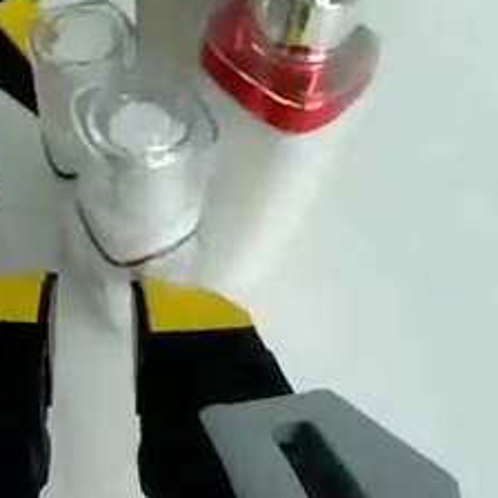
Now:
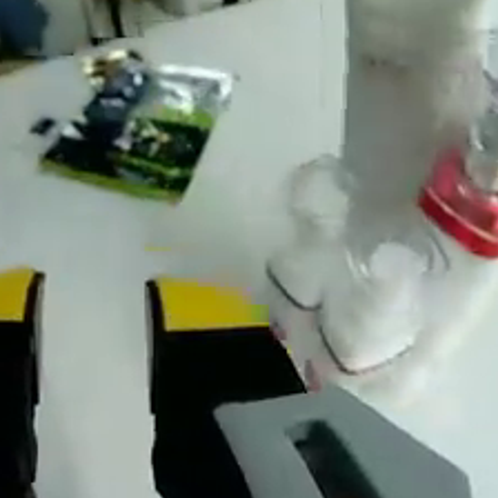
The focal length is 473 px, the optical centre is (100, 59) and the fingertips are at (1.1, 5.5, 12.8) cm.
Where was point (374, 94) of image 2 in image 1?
out of view
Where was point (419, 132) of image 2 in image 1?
out of view
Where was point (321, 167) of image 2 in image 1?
[85, 12]
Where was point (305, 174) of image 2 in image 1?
[64, 18]
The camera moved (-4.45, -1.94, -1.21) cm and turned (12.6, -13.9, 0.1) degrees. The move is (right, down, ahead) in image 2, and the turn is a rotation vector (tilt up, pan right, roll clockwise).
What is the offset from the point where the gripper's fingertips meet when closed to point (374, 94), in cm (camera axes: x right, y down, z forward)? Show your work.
In image 1: out of view, so can't triangulate
Estimated depth ≈ 15.1 cm
Right of the camera ≈ 9.9 cm
Down from the camera ≈ 1.3 cm
From the fingertips = (right, down, depth) - fingertips = (9.9, 1.3, 15.1) - (1.1, 5.5, 12.8) = (8.8, -4.2, 2.3) cm
Between the fingers? no
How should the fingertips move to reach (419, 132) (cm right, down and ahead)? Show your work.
In image 1: out of view, so can't triangulate
Estimated depth ≈ 13.4 cm
Right of the camera ≈ 10.9 cm
Down from the camera ≈ 2.5 cm
From the fingertips = (right, down, depth) - fingertips = (10.9, 2.5, 13.4) - (1.1, 5.5, 12.8) = (9.8, -3.0, 0.6) cm
Between the fingers? no
